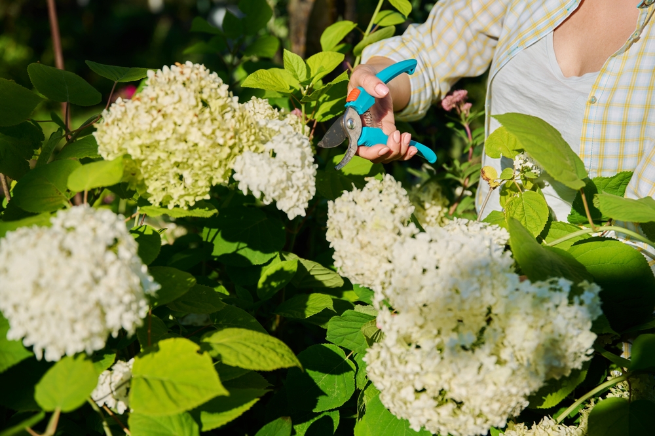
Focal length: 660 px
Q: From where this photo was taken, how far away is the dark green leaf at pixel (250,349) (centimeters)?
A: 74.6 cm
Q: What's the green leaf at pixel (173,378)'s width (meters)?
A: 0.089 m
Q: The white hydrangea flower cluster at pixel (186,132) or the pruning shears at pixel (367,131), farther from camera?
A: the pruning shears
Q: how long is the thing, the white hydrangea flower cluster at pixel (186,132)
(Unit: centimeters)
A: 23.9 cm
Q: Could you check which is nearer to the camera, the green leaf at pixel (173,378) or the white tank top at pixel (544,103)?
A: the green leaf
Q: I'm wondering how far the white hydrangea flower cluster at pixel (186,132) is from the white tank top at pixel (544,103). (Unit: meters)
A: 0.685 m
